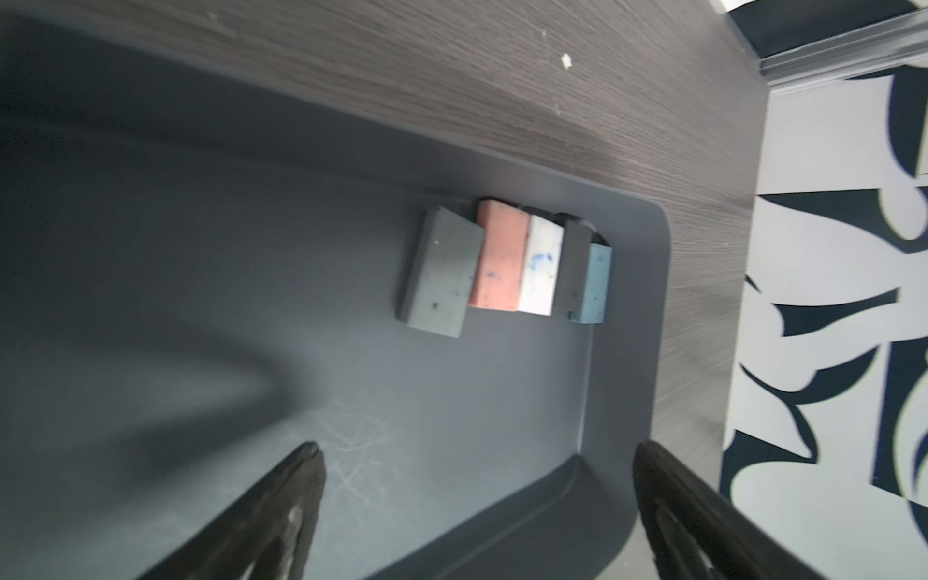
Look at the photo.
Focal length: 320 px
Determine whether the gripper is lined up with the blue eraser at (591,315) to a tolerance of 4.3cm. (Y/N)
N
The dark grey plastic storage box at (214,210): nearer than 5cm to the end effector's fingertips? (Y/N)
N
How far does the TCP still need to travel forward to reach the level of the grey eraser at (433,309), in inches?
1.8in
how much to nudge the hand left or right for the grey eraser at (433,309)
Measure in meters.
0.015m left
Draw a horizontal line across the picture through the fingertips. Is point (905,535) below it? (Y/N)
Y
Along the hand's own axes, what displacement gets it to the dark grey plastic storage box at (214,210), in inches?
2.8in left, 2.5in up, 1.0in forward
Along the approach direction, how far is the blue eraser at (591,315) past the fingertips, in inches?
3.9in
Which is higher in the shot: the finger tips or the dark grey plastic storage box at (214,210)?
the dark grey plastic storage box at (214,210)
